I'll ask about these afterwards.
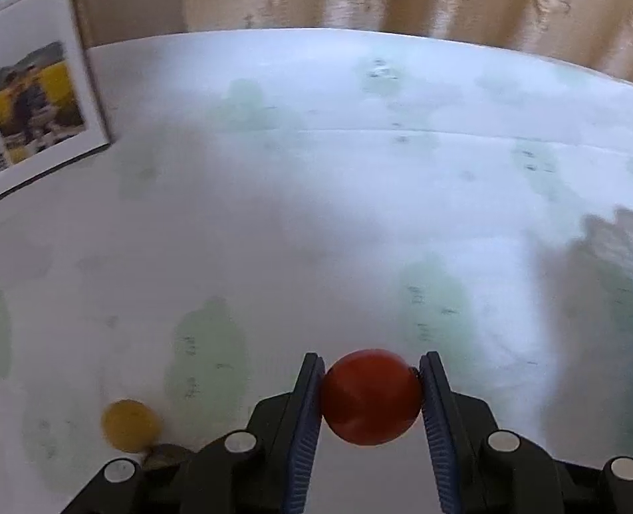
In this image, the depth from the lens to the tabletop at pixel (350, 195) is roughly 10.0 in.
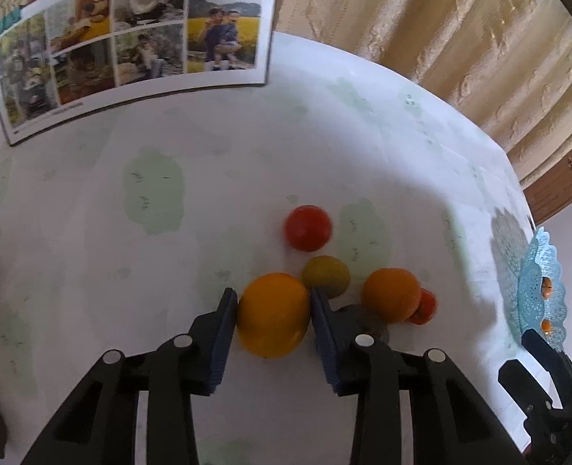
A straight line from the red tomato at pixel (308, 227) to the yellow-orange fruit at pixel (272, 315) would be 2.3 in long.
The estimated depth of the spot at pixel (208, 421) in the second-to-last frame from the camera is 7.2 in.
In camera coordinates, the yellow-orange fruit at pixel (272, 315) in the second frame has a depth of 4.3 in.
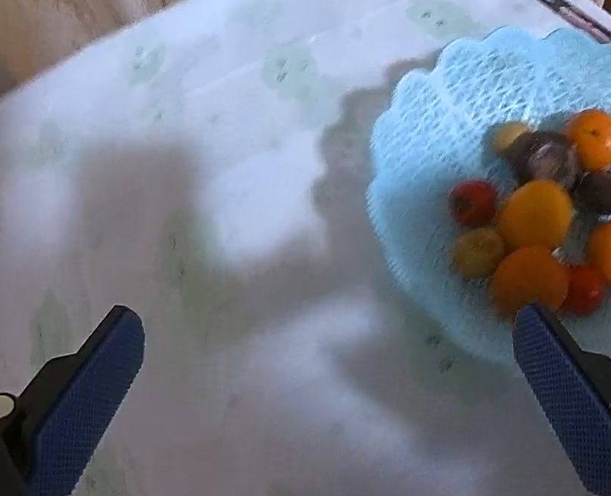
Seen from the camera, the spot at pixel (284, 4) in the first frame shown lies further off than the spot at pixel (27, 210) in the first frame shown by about 10.1 in.
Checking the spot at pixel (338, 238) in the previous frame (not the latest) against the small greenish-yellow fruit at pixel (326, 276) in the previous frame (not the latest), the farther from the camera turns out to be the spot at pixel (338, 238) in the previous frame (not the latest).
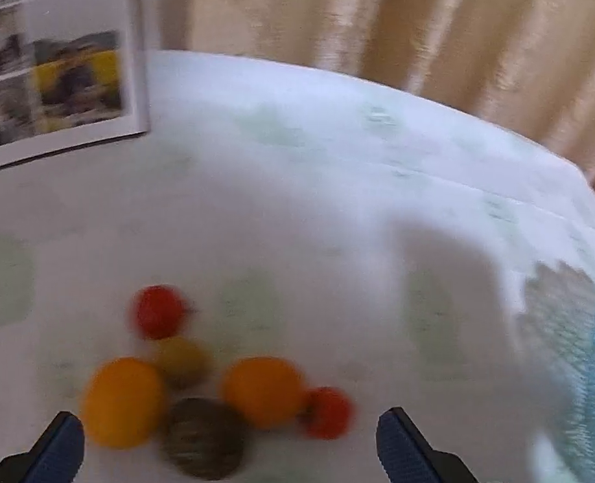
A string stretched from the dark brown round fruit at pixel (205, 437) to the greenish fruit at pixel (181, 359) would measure 1.7 in.
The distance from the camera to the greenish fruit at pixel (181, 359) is 6.9 in.
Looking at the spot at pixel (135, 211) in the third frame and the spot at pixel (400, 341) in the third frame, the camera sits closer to the spot at pixel (400, 341) in the third frame.
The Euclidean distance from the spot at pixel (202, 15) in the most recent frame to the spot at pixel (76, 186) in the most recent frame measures 14.5 in.
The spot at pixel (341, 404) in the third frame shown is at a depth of 9.2 in.
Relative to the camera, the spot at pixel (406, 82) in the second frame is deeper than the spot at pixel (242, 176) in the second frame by 4.8 in.
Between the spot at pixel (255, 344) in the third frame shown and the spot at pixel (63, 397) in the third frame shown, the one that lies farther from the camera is the spot at pixel (255, 344) in the third frame shown.
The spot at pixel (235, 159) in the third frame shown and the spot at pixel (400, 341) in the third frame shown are 6.6 in apart.
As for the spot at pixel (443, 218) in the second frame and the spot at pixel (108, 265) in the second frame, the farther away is the spot at pixel (443, 218) in the second frame.
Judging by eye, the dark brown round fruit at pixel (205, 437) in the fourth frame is 5.8 in from the camera.
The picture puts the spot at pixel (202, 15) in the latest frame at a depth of 19.2 in.
